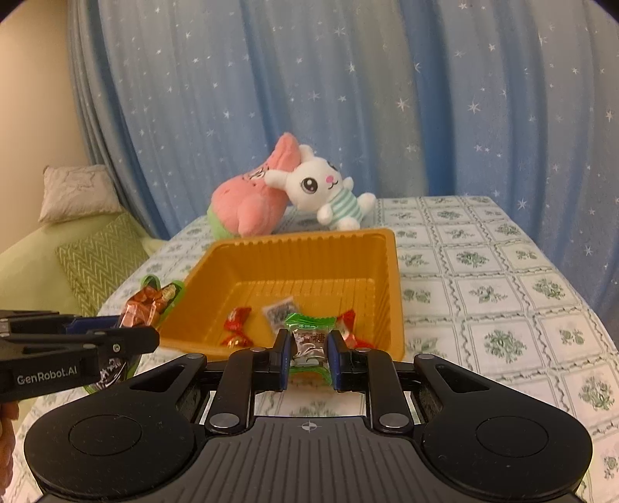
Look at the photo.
**Question:** Answer this for the image: the spot at pixel (176, 337) closer to the camera than the spot at pixel (287, 50)?
(A) No
(B) Yes
**Answer:** (B)

**Question:** Tell me the distance from the viewpoint to the spot at pixel (260, 322).
(A) 190 millimetres
(B) 371 millimetres
**Answer:** (B)

**Question:** distance from camera to the spot at pixel (168, 328)?
(A) 203 millimetres
(B) 310 millimetres
**Answer:** (B)

**Question:** is the camera less than 300 millimetres away from the spot at pixel (300, 172)
(A) Yes
(B) No
**Answer:** (B)

**Question:** The spot at pixel (265, 370) — depth?
(A) 87 millimetres
(B) 60 millimetres
**Answer:** (A)

